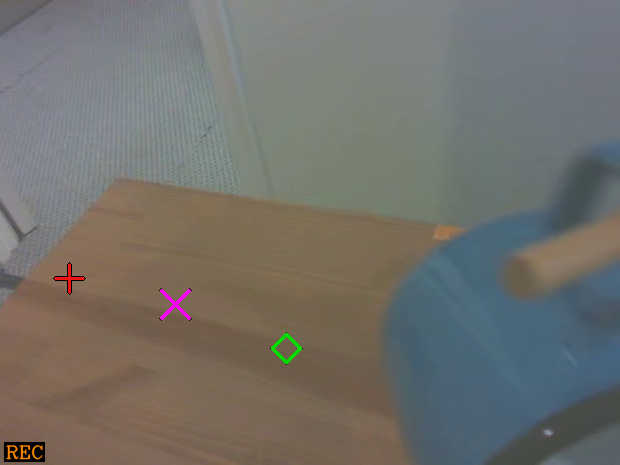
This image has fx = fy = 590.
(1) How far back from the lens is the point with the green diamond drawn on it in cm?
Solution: 40.5 cm
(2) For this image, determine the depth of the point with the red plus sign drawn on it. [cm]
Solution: 48.9 cm
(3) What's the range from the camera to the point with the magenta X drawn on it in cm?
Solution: 44.9 cm
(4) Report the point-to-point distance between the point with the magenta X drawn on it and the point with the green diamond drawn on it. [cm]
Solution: 9.9 cm
